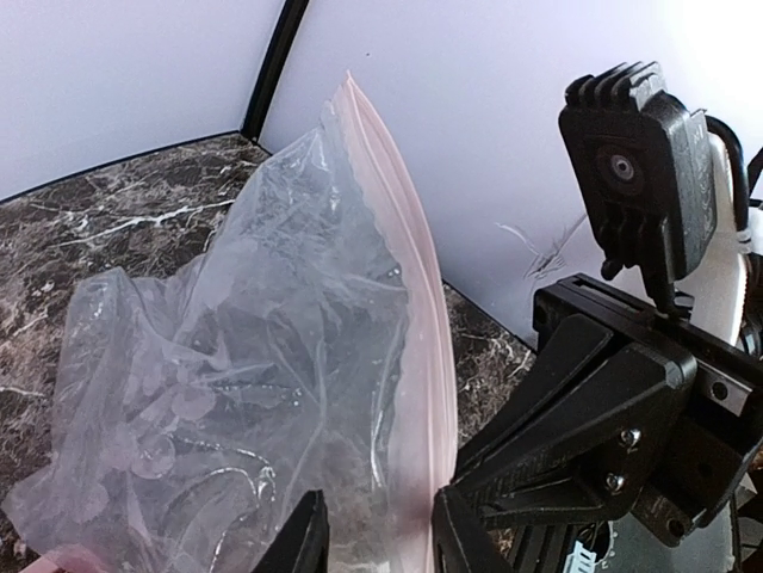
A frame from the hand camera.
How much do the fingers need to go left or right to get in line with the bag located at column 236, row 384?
Left 0.123 m
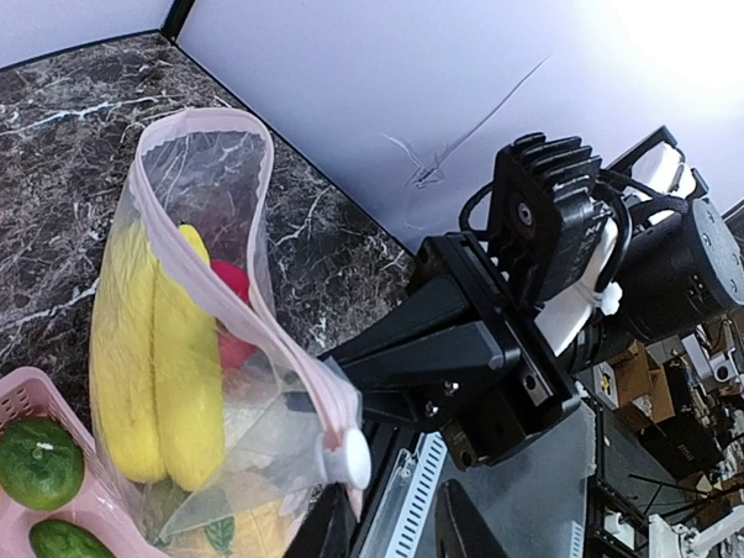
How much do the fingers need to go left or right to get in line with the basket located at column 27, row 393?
Left 0.264 m
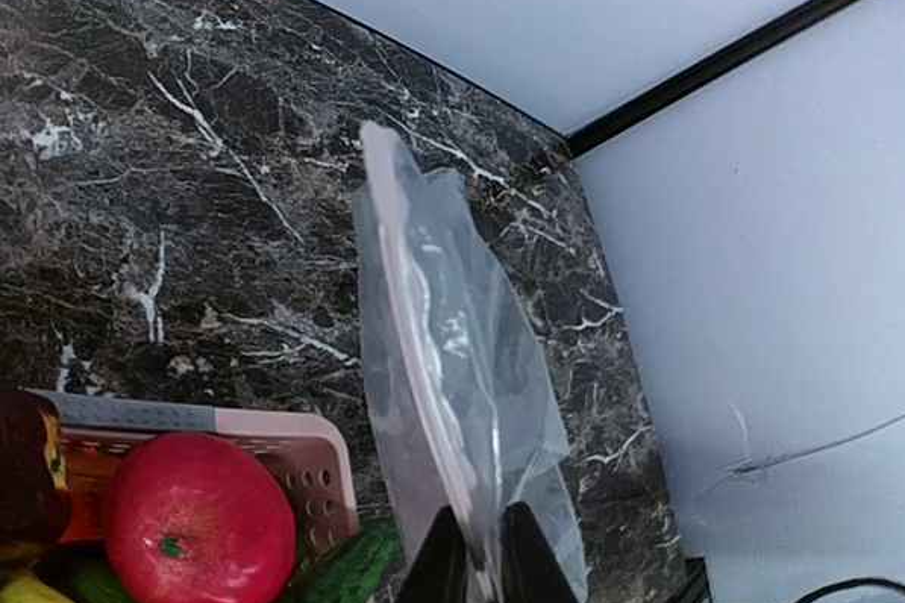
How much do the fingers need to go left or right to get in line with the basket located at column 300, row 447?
Left 0.086 m
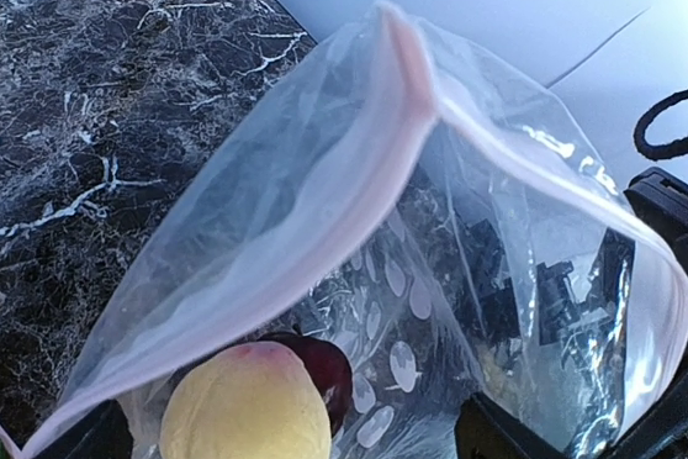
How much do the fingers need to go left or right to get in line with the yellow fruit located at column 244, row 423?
Left 0.020 m
